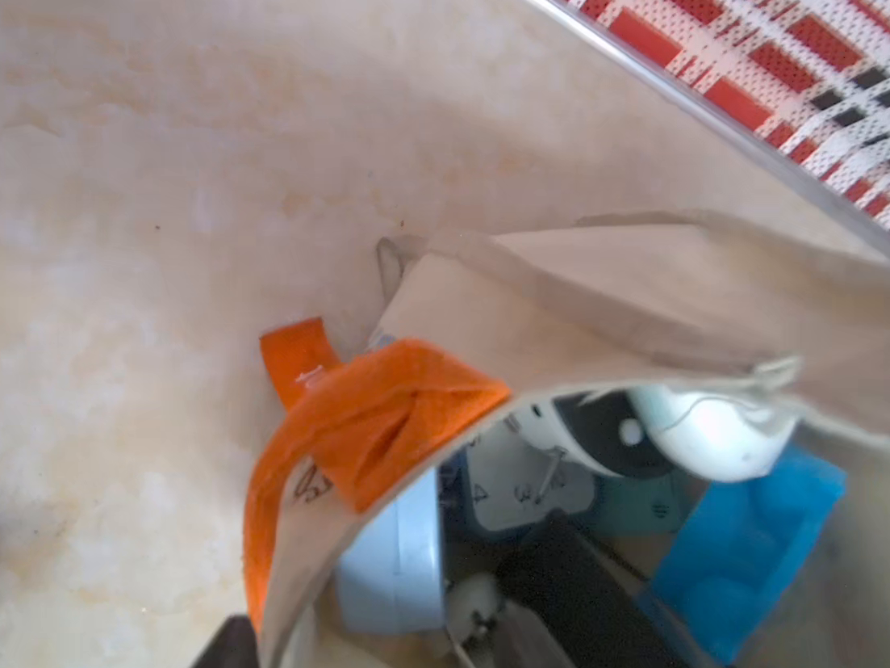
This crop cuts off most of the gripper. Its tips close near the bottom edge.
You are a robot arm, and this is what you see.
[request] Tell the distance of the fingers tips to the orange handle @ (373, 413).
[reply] Looks like 42 mm.
